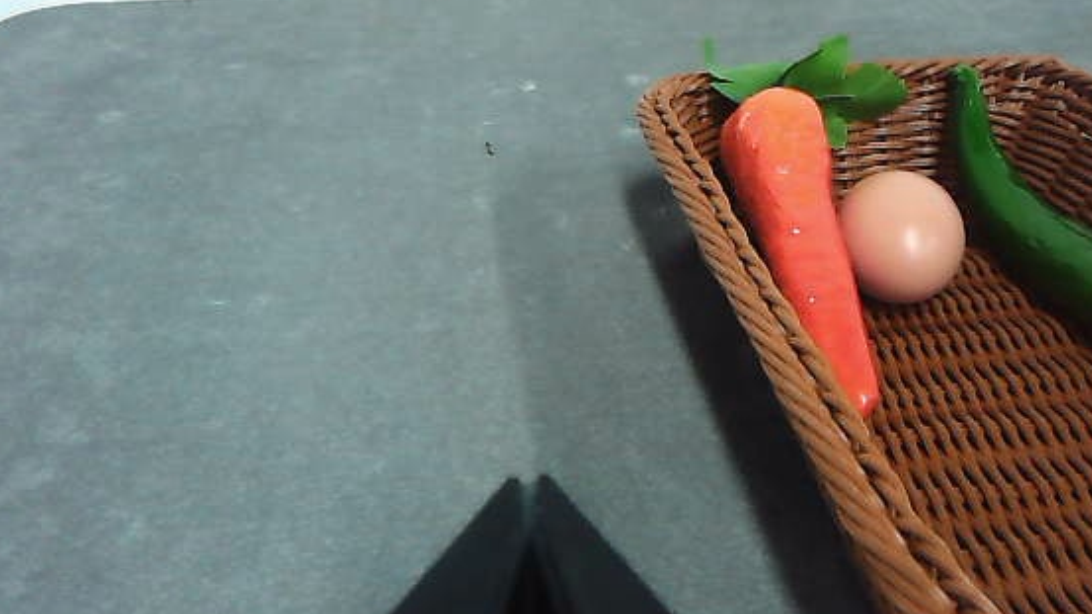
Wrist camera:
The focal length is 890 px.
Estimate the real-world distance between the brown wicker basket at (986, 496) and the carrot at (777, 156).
Approximately 136 mm
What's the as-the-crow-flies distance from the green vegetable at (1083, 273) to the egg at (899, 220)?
Approximately 63 mm
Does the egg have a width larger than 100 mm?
Nope
